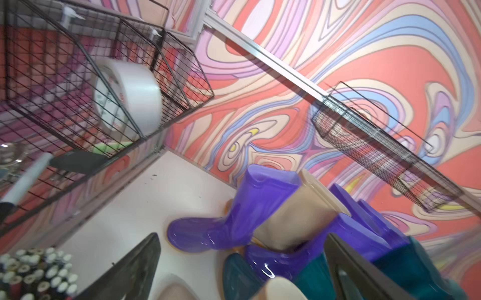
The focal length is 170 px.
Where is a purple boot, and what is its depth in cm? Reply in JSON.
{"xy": [268, 184], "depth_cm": 34.8}
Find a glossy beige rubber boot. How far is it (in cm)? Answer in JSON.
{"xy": [306, 213], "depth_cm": 46.0}
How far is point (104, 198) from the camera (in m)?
0.44
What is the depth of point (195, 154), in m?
0.70
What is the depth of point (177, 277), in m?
0.38
